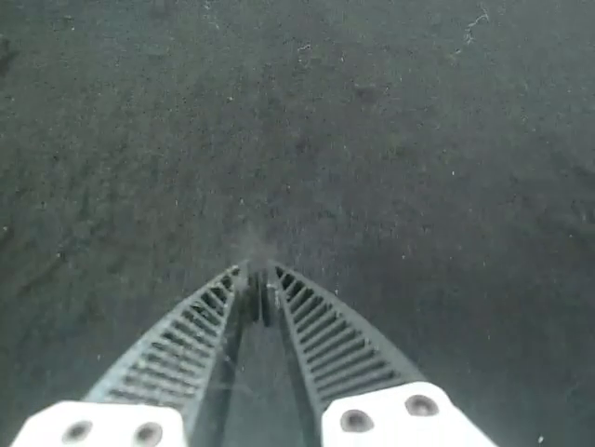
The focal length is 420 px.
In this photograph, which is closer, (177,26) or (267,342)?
(267,342)

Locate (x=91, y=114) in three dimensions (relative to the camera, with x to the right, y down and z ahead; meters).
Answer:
(-0.123, -0.063, 0.241)

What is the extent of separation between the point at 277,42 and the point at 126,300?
0.174 meters

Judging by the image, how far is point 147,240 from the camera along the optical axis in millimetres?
209

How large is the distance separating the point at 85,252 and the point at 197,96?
0.348 ft

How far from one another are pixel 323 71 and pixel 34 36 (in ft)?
0.610

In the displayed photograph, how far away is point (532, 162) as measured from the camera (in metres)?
0.222

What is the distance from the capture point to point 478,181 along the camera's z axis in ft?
0.716

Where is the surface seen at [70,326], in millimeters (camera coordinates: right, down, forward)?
(-108, 47, 192)

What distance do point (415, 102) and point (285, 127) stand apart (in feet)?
0.247

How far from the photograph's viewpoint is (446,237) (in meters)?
0.206

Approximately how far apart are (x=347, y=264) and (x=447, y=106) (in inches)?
4.38

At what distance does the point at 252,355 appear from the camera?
0.601ft

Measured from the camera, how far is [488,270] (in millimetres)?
199

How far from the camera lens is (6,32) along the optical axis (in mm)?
266

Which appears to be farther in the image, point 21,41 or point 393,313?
point 21,41

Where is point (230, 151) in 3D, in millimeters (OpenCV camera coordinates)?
(-41, -40, 229)

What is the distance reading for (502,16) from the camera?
0.868 ft

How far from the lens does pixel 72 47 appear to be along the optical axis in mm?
262

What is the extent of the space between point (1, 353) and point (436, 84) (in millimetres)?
260
